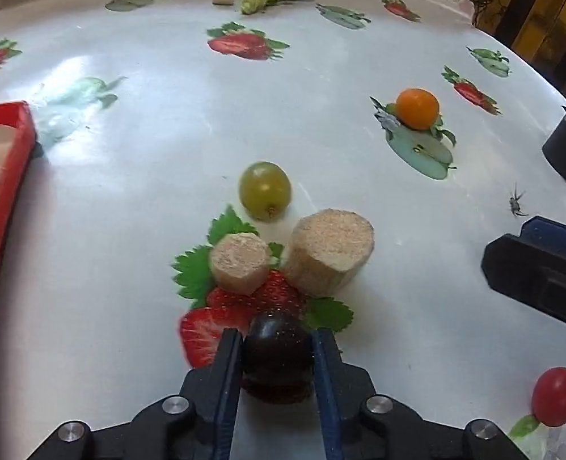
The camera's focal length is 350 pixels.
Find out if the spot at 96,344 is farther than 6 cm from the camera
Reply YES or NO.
YES.
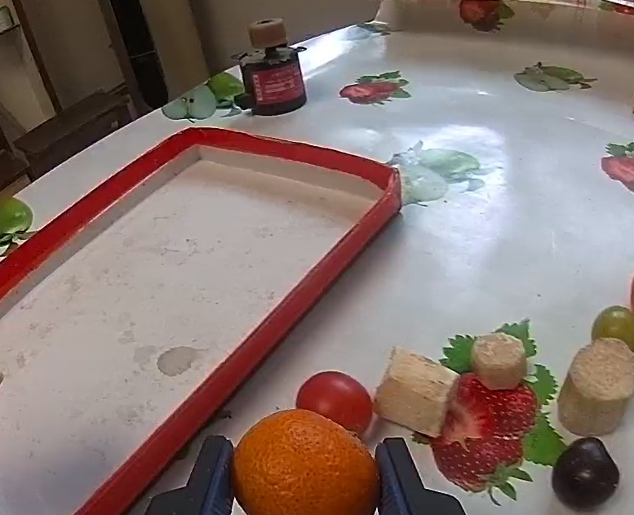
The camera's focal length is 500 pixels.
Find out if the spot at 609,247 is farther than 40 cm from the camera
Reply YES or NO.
NO.
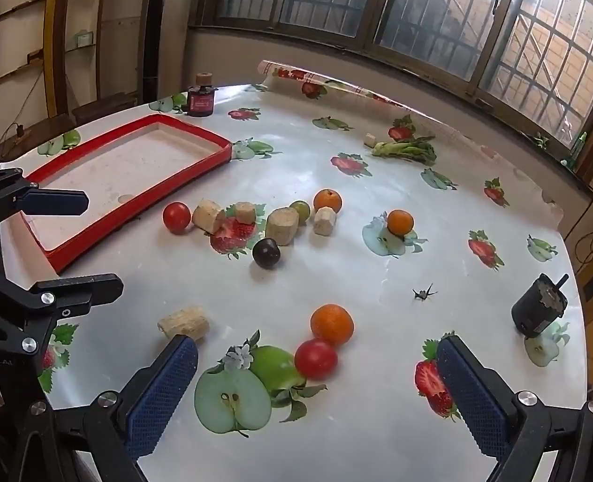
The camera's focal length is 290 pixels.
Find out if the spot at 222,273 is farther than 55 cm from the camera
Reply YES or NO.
NO.
